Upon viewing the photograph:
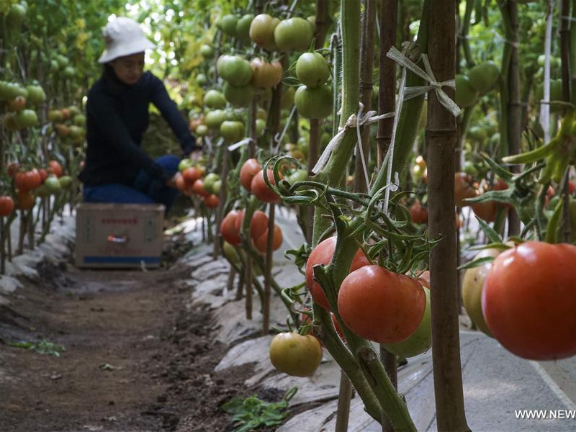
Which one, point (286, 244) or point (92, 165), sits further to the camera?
point (92, 165)

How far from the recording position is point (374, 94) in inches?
75.1

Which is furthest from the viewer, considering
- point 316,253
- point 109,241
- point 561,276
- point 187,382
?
point 109,241

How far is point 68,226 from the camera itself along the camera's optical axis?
8028 millimetres

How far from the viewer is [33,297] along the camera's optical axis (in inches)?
179

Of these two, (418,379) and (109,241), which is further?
(109,241)

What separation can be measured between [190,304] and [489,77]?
2781mm

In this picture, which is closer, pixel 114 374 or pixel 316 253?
pixel 316 253

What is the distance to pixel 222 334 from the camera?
3.50m

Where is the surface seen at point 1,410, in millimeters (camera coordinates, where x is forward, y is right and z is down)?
(2396, -911, 616)

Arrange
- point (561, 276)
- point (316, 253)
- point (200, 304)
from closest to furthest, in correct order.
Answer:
point (561, 276) < point (316, 253) < point (200, 304)

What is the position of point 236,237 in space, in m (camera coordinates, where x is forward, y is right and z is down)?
(2.98, -0.20, 0.08)

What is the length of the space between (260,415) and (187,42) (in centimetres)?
453

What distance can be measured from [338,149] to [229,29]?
1991 millimetres

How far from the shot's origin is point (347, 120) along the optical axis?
1199 millimetres

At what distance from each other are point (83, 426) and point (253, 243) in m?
0.99

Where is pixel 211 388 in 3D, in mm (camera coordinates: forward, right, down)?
(2728, -279, 627)

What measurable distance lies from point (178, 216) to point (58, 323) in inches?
272

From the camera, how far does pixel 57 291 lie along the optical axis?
504cm

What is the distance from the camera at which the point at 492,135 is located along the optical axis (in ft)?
16.8

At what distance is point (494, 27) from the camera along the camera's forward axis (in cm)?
481

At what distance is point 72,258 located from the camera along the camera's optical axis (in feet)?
21.9

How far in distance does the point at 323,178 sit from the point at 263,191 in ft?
3.03
